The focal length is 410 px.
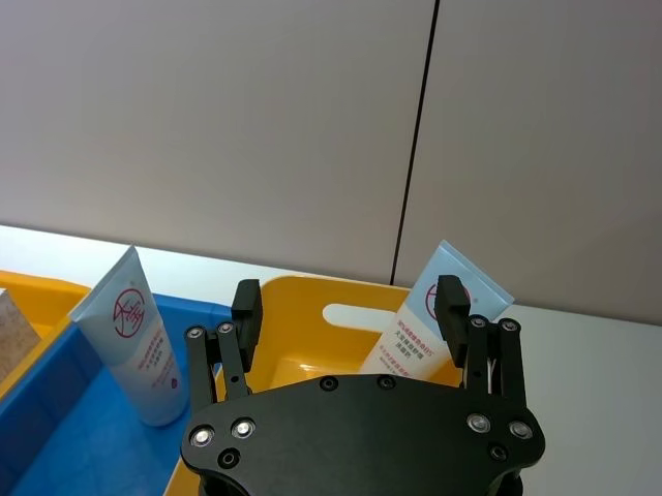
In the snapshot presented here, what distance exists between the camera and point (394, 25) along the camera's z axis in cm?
33.1

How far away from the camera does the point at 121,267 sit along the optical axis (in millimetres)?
287

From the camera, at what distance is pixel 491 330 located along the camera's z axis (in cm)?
15.2

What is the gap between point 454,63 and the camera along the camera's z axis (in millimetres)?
340

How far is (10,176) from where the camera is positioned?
549 mm

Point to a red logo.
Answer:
(430, 309)

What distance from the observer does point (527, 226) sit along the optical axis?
436 mm

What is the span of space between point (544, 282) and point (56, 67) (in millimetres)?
595

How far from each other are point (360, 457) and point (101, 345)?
24.8cm

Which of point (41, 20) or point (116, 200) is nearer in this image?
point (41, 20)

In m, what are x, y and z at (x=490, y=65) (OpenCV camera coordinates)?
(0.132, -0.151, 0.336)

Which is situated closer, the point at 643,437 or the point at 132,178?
the point at 643,437

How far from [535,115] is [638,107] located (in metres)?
0.079

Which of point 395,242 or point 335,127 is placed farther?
point 395,242

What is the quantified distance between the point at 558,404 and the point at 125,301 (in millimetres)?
420

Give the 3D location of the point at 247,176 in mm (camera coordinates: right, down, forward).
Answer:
(-97, -80, 466)

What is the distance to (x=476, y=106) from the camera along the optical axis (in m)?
0.361

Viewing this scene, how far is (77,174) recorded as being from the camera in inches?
20.47
